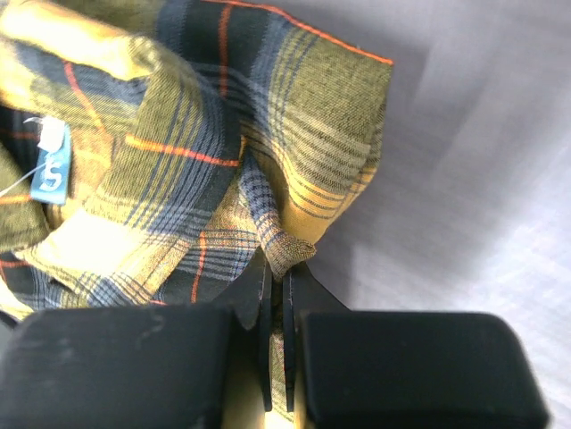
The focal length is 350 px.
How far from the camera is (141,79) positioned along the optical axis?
11.6cm

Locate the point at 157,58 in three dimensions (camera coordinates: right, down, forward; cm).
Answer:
(-4.1, -4.9, 10.9)

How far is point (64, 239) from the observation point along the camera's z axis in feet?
0.487

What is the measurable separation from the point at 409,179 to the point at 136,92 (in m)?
0.106

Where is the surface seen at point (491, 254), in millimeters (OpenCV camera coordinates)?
(79, 15, 134)

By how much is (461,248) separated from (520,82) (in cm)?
6.2

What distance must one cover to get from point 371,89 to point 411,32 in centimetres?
3.3

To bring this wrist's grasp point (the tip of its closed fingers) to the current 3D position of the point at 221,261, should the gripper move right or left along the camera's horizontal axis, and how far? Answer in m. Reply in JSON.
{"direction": "left", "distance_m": 0.025}

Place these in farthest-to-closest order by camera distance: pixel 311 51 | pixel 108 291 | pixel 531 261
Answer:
pixel 108 291
pixel 531 261
pixel 311 51

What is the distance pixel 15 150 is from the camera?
158 millimetres

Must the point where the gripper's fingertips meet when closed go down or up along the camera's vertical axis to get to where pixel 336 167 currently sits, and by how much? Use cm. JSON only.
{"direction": "up", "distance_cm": 3.3}

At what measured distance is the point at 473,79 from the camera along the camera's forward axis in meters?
0.116

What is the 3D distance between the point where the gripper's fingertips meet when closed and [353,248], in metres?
0.035

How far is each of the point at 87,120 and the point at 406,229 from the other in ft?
0.456

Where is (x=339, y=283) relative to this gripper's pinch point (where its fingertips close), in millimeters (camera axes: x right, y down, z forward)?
(28, 16, 21)

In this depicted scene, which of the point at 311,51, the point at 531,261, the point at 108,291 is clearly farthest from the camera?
the point at 108,291

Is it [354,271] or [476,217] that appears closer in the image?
[476,217]

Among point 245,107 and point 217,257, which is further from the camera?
point 217,257

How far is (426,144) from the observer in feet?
0.427

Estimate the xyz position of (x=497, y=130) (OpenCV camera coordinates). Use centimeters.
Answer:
(7.2, -2.8, 11.8)

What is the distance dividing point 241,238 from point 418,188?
0.073 m

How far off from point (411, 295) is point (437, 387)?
0.438 feet

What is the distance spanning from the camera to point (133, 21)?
0.130 meters

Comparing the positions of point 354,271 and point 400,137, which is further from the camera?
point 354,271

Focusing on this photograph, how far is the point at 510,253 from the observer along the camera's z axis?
13.1 cm

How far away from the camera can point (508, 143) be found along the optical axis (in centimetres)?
11.8

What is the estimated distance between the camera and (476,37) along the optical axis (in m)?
0.112
